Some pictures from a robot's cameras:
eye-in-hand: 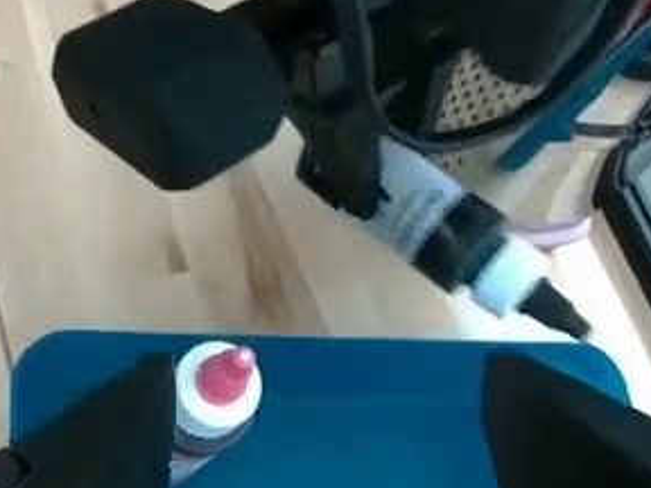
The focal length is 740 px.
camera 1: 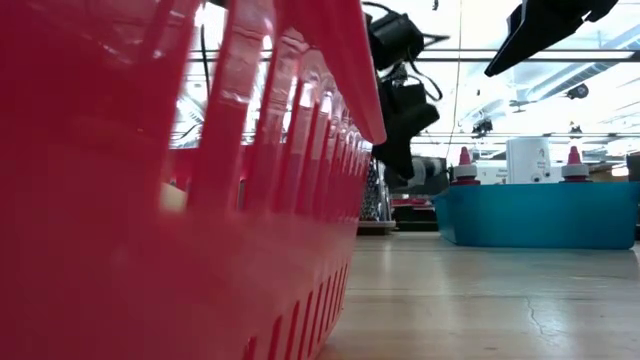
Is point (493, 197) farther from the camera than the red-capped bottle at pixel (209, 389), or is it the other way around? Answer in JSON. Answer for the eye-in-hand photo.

{"estimate": "point (493, 197)"}

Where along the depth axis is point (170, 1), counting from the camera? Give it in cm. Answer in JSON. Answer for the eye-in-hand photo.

{"estimate_cm": 19.8}

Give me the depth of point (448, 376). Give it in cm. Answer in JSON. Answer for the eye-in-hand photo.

{"estimate_cm": 33.2}

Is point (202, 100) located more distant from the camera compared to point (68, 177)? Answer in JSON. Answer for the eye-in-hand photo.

{"estimate": false}

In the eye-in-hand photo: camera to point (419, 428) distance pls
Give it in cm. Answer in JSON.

{"estimate_cm": 35.2}

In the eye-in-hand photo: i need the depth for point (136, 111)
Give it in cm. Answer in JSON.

{"estimate_cm": 17.1}

